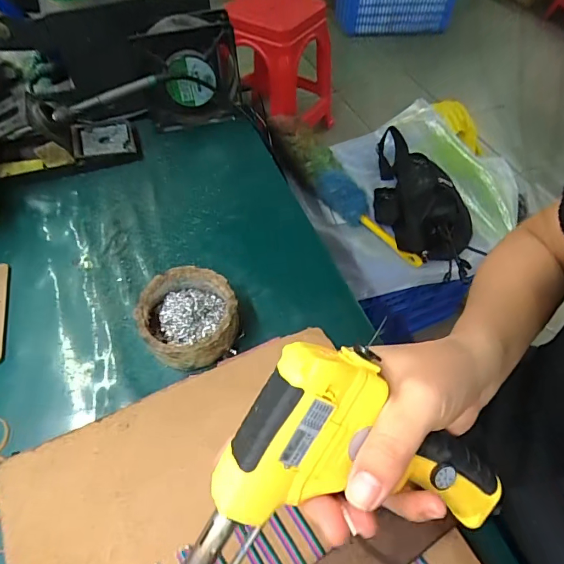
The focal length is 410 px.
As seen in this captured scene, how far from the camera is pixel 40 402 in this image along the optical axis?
0.33 meters

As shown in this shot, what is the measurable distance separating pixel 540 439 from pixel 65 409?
37.2 centimetres

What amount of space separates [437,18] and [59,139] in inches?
100.73

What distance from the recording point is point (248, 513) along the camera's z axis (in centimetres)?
17.7

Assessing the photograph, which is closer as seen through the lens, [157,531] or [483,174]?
[157,531]

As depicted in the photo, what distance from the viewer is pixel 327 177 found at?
0.99 m

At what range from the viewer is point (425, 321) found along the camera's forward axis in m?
1.16

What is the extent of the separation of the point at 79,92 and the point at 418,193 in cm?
65.6

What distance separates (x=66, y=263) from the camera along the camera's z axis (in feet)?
1.40

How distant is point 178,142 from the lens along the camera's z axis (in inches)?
21.34

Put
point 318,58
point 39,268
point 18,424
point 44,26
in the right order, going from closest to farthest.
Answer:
point 18,424
point 39,268
point 44,26
point 318,58

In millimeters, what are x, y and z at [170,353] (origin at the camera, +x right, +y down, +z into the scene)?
(-88, 56, 321)

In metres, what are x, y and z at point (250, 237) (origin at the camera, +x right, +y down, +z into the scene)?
(-0.035, -0.049, 0.448)

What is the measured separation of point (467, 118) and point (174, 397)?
1208 mm

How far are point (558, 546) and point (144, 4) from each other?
0.65 meters

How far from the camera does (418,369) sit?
204 mm

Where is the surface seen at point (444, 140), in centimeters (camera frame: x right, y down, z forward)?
(38.4, -33.5, 95.8)

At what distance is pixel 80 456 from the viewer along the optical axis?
28.9 centimetres

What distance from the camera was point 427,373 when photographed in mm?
200

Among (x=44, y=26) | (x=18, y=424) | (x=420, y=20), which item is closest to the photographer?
(x=18, y=424)

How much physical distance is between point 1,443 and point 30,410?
0.096 feet

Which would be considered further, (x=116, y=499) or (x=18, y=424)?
(x=18, y=424)

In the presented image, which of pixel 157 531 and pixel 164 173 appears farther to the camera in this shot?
pixel 164 173
